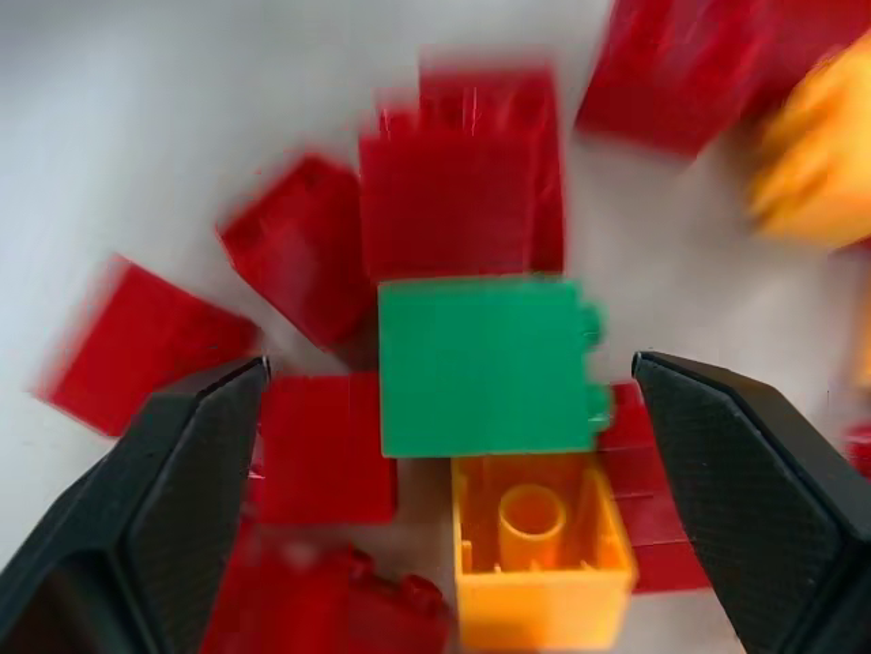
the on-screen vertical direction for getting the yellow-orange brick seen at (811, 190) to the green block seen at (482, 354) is down
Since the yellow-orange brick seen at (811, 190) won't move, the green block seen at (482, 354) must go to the right in the image to meet it.
